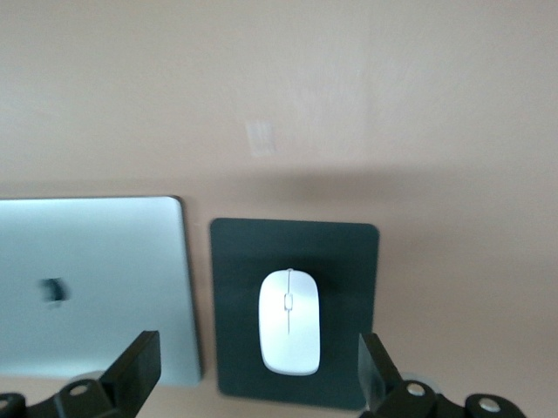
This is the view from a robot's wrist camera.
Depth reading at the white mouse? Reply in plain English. About 313 mm from the camera.
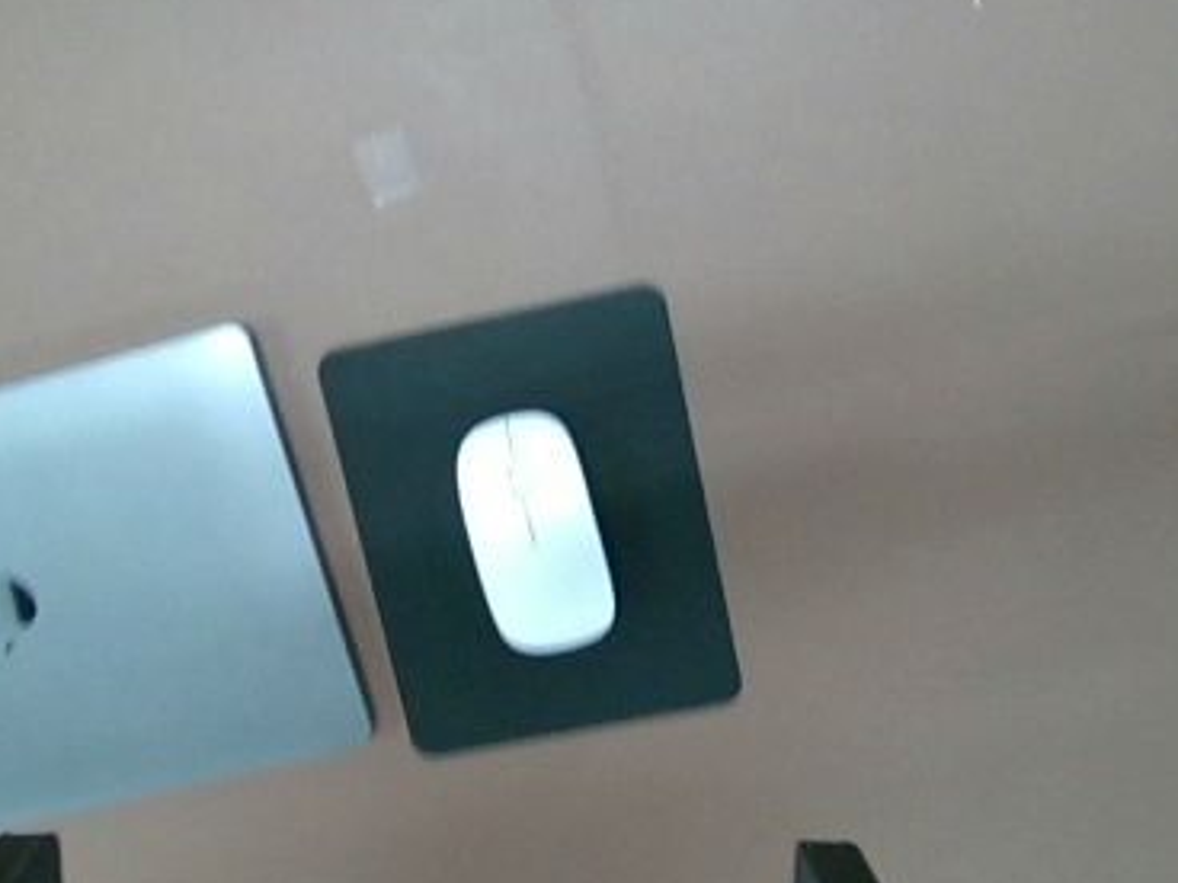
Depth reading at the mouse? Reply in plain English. About 557 mm from the camera.
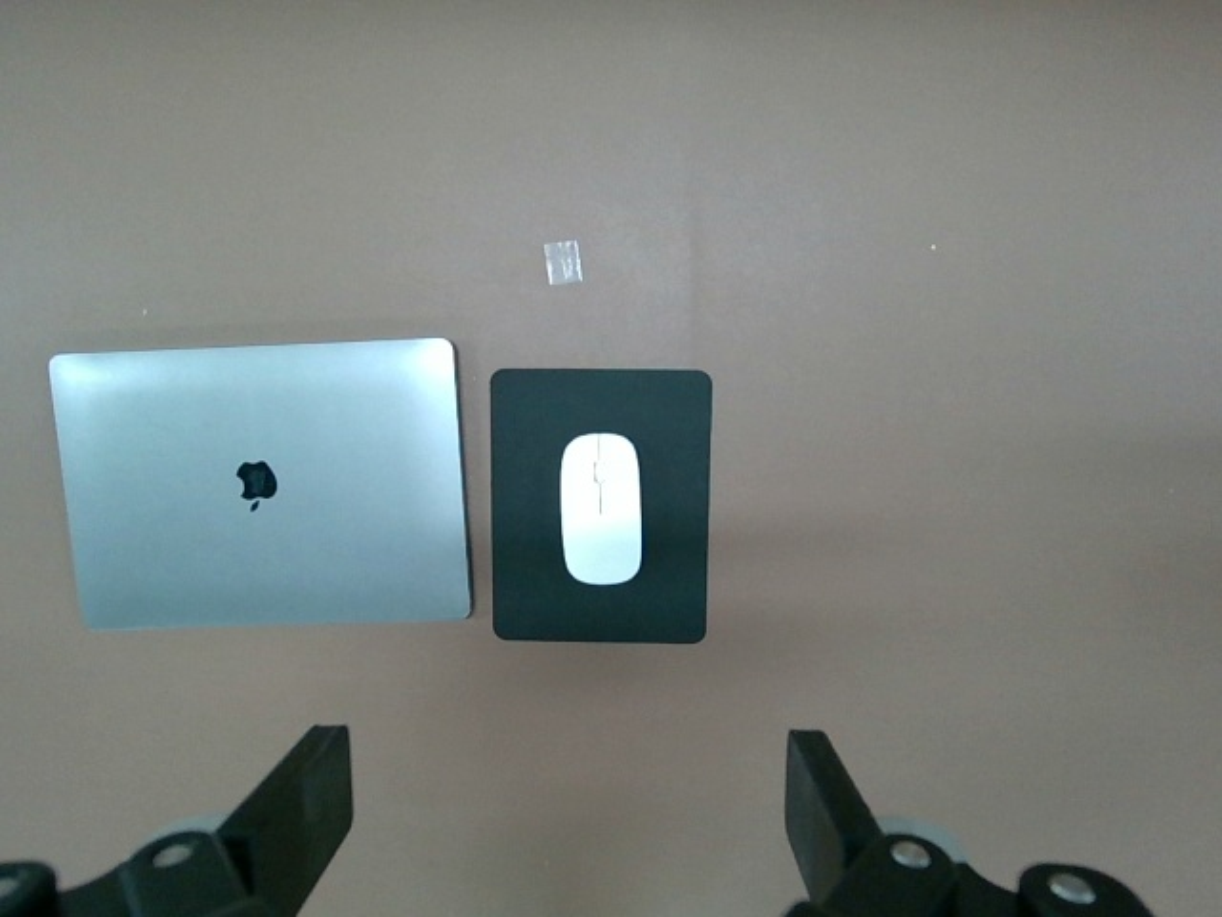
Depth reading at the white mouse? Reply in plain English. About 530 mm from the camera.
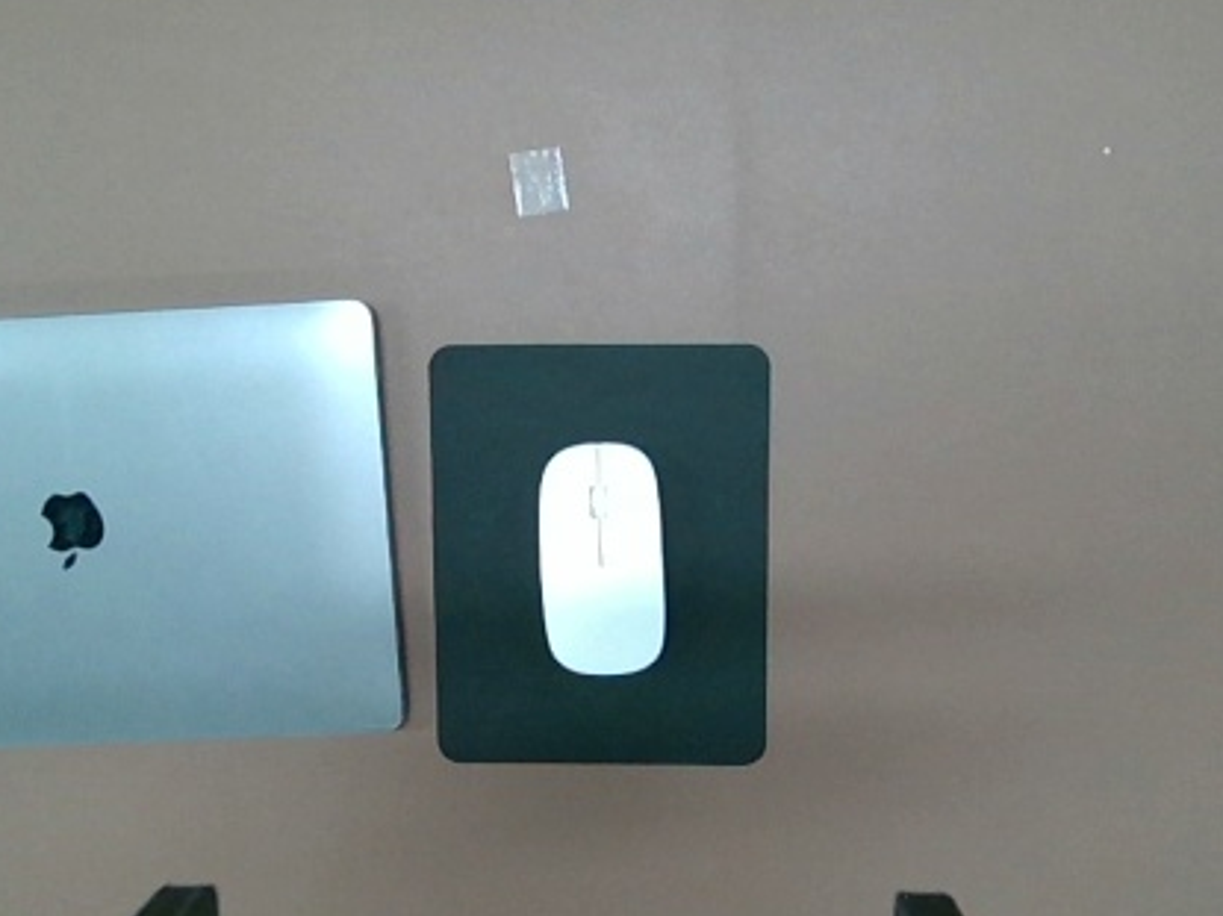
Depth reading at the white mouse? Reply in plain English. About 531 mm from the camera.
